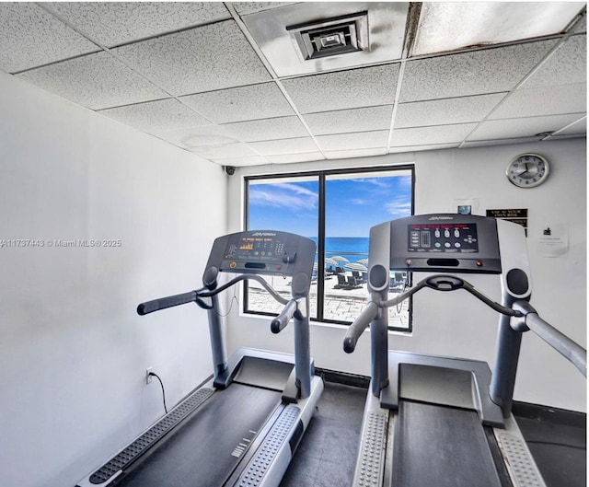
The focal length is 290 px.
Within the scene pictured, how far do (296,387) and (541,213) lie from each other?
98.2 inches

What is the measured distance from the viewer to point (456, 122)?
2080 millimetres

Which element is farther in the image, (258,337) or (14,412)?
(258,337)

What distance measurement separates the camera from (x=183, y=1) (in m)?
0.99

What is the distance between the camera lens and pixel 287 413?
2117mm

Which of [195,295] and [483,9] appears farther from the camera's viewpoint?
[195,295]

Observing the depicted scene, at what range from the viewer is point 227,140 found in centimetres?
248

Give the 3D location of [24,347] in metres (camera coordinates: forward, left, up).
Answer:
(1.53, 1.42, -0.55)

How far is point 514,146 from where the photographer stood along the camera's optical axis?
2520 mm

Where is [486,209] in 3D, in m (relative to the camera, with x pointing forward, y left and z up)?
(2.60, -1.71, 0.30)

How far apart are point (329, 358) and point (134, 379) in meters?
1.81

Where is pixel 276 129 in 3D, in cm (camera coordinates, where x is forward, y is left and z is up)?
(223, 14, 87)

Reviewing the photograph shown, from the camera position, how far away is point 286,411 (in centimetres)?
215

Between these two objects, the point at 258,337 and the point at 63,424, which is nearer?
the point at 63,424

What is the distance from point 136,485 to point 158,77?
212 cm

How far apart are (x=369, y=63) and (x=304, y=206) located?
3.64m

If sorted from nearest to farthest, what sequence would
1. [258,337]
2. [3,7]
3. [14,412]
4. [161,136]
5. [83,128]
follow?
[3,7], [14,412], [83,128], [161,136], [258,337]

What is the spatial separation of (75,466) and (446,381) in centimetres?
244

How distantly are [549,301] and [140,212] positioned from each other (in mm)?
3425

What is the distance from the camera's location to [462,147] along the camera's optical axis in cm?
264

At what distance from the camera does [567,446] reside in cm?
214

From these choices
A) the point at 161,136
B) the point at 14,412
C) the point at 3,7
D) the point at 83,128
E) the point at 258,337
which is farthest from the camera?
the point at 258,337

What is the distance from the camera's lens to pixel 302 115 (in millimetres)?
1975
